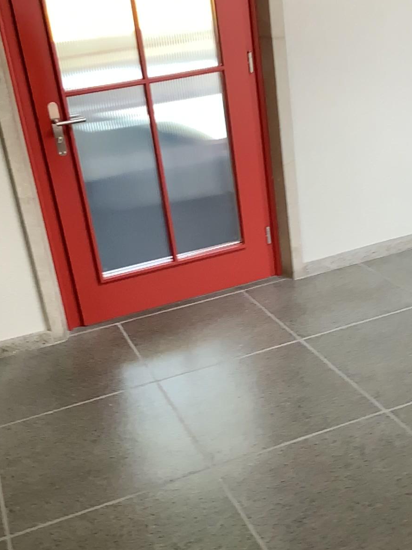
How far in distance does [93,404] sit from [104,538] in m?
0.82

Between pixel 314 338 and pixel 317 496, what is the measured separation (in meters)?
1.09

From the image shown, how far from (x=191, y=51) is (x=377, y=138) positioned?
1099 millimetres

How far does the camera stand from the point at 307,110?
3.71m

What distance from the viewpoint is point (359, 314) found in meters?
3.44

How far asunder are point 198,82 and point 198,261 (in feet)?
2.90

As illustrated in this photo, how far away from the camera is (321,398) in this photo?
2.82 metres

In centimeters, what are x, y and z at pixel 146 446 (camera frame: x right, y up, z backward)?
(-21, -62, -265)

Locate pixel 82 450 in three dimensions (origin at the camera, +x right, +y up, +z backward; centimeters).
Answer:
(-44, -64, -268)

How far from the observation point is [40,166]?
340 centimetres

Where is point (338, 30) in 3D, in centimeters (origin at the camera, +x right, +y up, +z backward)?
(65, 119, -365)

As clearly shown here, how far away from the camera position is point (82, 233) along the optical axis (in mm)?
3570

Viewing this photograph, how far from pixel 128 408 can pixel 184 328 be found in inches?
28.3

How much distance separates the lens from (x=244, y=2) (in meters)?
3.53

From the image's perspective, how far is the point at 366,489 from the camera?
228cm

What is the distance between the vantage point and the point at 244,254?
390cm

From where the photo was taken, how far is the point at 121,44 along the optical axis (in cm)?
336
